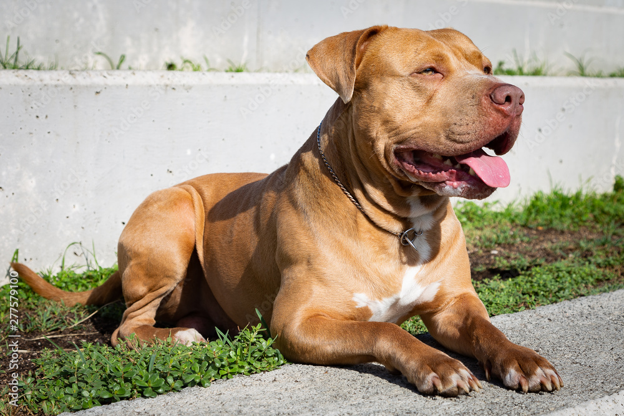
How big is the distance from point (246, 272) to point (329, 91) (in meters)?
2.78

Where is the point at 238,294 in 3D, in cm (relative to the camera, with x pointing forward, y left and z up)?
(357, 47, -55)

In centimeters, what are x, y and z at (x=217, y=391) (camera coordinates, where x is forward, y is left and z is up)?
(263, 44, -86)

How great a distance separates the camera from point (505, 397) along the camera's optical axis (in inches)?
93.4

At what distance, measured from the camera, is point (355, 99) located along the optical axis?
3000 mm

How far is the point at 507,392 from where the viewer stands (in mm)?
2412

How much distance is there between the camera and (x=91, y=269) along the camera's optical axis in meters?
4.93

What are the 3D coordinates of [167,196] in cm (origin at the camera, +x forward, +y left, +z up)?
(392, 101, 8)

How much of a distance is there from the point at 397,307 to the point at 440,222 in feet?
1.78

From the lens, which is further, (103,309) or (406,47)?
(103,309)

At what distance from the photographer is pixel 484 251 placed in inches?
217

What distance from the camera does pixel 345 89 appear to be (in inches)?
112

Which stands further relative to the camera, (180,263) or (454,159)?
(180,263)

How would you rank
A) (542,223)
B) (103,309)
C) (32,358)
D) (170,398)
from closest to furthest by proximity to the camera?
(170,398) < (32,358) < (103,309) < (542,223)

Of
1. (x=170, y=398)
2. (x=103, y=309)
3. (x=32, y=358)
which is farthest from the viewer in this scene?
(x=103, y=309)

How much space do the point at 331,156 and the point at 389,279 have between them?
0.73 meters

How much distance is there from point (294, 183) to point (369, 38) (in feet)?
2.91

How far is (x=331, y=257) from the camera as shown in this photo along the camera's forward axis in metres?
2.88

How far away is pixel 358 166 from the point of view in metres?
2.98

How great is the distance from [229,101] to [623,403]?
396 cm

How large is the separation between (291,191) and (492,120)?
3.75 ft

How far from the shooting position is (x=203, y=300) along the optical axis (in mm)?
4164

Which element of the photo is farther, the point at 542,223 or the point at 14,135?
the point at 542,223
